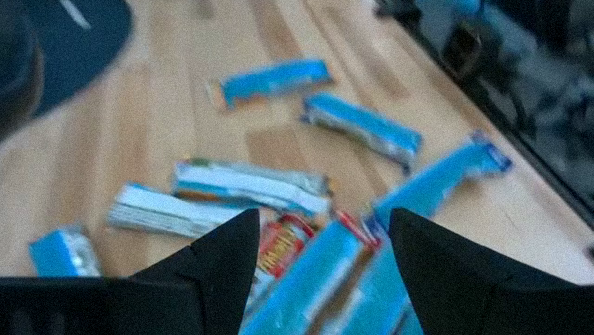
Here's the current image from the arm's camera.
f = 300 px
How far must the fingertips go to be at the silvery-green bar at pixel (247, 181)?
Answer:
0.131 metres
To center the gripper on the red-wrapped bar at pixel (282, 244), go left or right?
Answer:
left
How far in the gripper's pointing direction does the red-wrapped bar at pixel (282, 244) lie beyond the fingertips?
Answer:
0.078 metres
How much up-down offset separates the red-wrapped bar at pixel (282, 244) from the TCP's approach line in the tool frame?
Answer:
down: 0.061 metres
